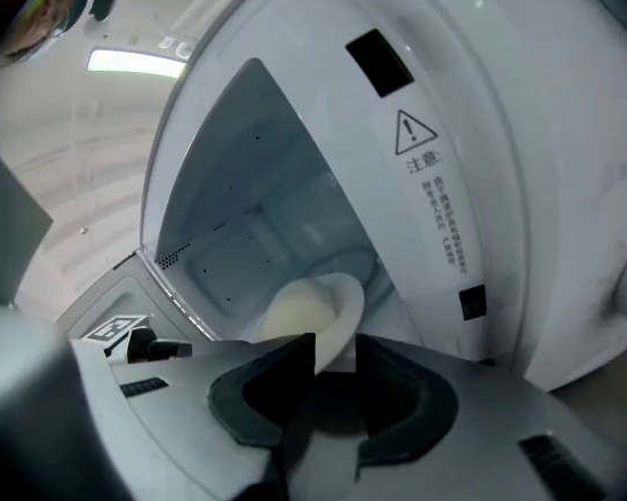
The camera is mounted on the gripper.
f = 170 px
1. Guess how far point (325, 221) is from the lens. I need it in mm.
376 millimeters.
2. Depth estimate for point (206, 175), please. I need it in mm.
124 millimeters.
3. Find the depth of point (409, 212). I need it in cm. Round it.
5 centimeters.
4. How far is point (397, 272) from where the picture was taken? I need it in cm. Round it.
7 centimeters.
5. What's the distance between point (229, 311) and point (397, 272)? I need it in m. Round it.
0.29 meters.
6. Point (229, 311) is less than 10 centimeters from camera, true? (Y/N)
N.
